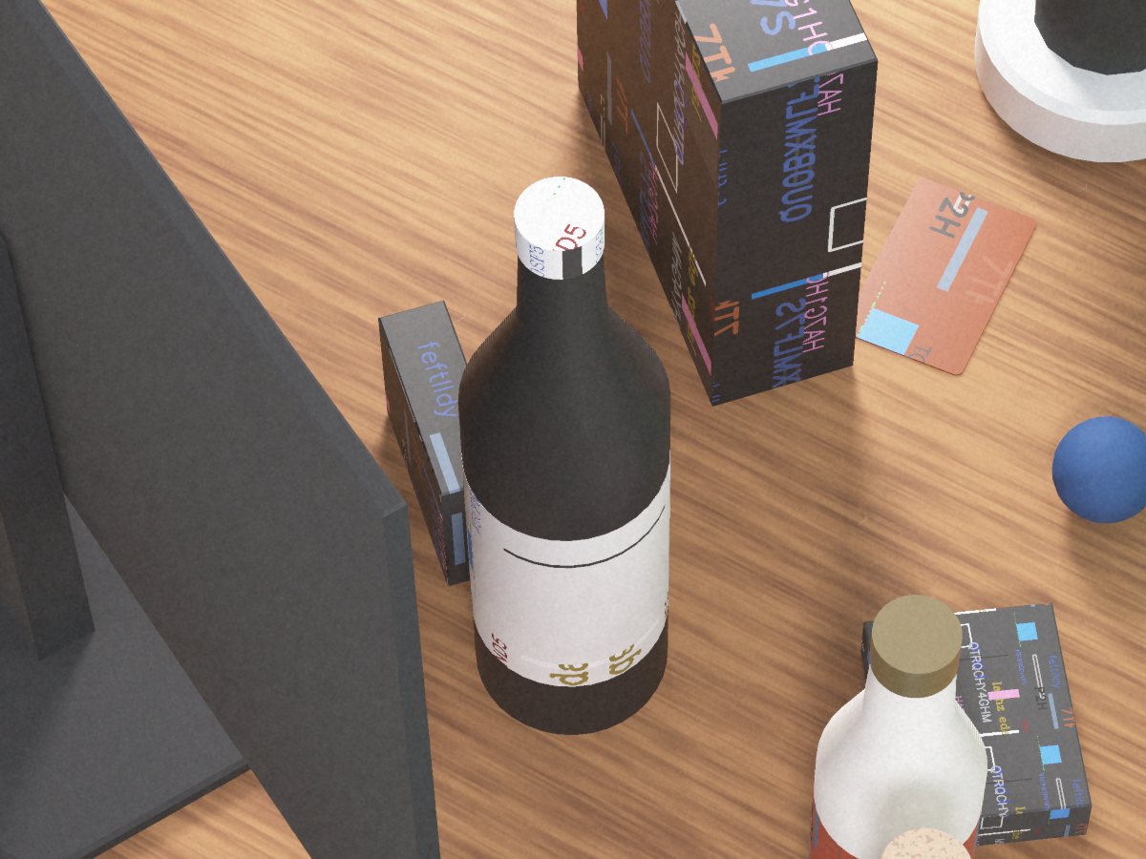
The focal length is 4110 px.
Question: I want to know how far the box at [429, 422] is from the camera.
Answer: Around 1.60 m.

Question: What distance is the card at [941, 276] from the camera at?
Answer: Around 1.71 m.

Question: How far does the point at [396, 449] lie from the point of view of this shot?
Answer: Around 1.67 m.

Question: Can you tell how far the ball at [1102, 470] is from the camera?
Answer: Around 1.62 m.

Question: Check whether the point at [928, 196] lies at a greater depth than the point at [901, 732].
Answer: Yes.

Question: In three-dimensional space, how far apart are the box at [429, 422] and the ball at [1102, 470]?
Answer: Around 0.27 m.

